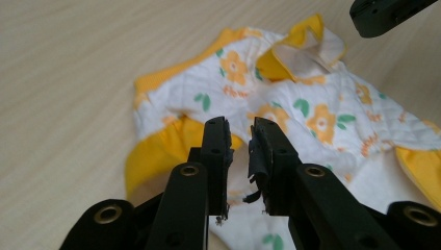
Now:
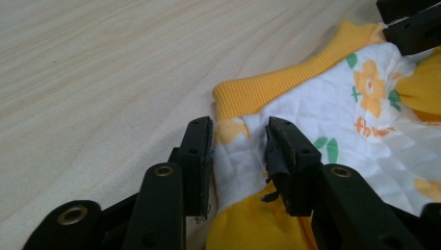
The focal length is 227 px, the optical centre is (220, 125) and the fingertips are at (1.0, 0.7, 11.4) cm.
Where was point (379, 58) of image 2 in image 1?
[239, 49]
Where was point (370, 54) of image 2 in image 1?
[233, 47]
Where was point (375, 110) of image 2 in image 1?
[241, 81]
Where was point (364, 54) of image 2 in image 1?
[228, 48]
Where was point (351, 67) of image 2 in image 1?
[218, 56]
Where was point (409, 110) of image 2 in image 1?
[267, 79]
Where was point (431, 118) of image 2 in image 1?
[275, 80]
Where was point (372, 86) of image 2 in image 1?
[236, 66]
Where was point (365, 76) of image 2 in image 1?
[229, 61]
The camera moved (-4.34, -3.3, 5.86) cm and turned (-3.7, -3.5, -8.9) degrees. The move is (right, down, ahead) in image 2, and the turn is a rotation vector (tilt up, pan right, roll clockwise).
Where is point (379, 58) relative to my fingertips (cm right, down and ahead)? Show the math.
Match in image 1: (239, 49)
Lens distortion: small
Corrected for the turn = (239, 49) rotated by (3.7, 3.5, 8.9) degrees = (267, 37)
Disparity in x = 267 - 379 = -112 px
Pixels from centre = 267 - 220 = 47 px
Depth = (focal length × move right - pixels from centre × move ahead) / disparity = (227 × (-4.34) - 47 × 5.86) / (-112) = (-985.18 - 275.42) / (-112) = -1260.6 / (-112) = 11.3 cm
Right of the camera = (x - centre x) × depth / focal length = (379 - 220) × 11.3 / 227 = 7.9 cm
Down from the camera = (y - centre y) × depth / focal length = (58 - 125) × 11.3 / 227 = -3.3 cm
Offset = (right, down, depth) - fingertips = (7.9, -3.3, 11.3) - (1.0, 0.7, 11.4) = (6.9, -4.0, -0.1) cm
Between the fingers? no
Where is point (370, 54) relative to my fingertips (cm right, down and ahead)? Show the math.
Match in image 1: (233, 47)
Lens distortion: small
Corrected for the turn = (233, 47) rotated by (3.7, 3.5, 8.9) degrees = (261, 34)
Disparity in x = 261 - 370 = -109 px
Pixels from centre = 261 - 220 = 41 px
Depth = (focal length × move right - pixels from centre × move ahead) / disparity = (227 × (-4.34) - 41 × 5.86) / (-109) = (-985.18 - 240.26) / (-109) = -1225.44 / (-109) = 11.2 cm
Right of the camera = (x - centre x) × depth / focal length = (370 - 220) × 11.2 / 227 = 7.4 cm
Down from the camera = (y - centre y) × depth / focal length = (54 - 125) × 11.2 / 227 = -3.5 cm
Offset = (right, down, depth) - fingertips = (7.4, -3.5, 11.2) - (1.0, 0.7, 11.4) = (6.4, -4.2, -0.2) cm
Between the fingers? no
